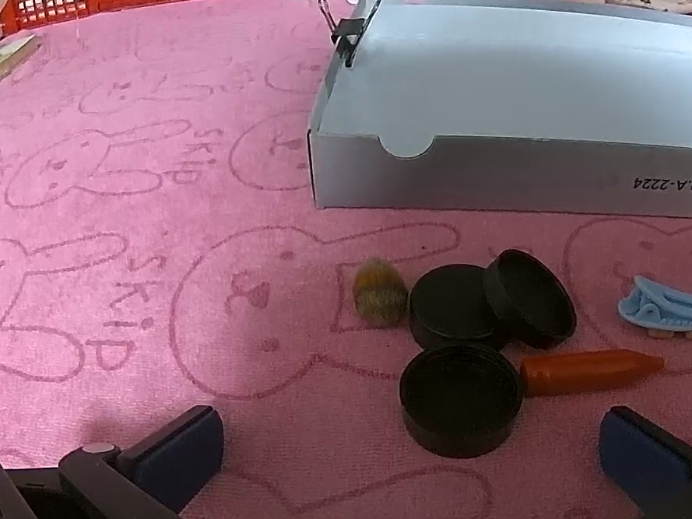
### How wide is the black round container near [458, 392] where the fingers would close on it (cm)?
Looks like 3 cm.

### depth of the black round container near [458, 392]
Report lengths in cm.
About 16 cm.

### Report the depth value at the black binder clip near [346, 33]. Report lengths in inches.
Somewhere near 12 in.

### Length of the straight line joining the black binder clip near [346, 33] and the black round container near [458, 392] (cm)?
Estimated: 23 cm.

